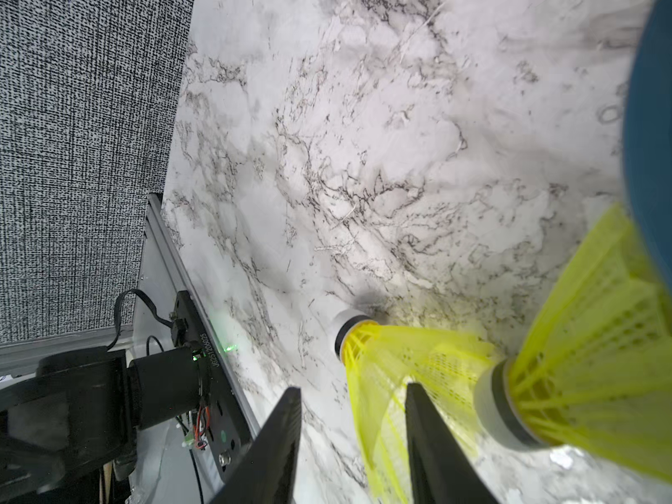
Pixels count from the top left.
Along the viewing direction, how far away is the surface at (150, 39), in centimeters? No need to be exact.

40cm

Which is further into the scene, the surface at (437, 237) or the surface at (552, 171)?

the surface at (437, 237)

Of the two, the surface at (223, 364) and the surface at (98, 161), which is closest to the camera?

the surface at (223, 364)

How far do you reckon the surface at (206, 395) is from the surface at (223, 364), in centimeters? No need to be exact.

3cm

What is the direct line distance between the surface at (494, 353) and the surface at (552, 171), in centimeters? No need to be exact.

7cm

